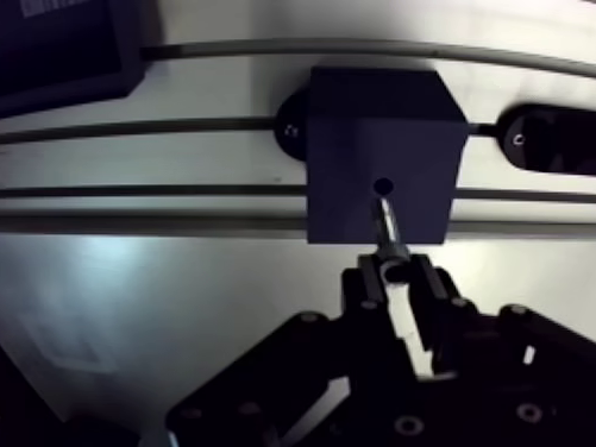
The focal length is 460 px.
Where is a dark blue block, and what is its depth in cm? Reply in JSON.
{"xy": [386, 118], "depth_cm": 20.1}
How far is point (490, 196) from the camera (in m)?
0.31
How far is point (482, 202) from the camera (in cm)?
30.9
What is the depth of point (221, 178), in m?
0.30
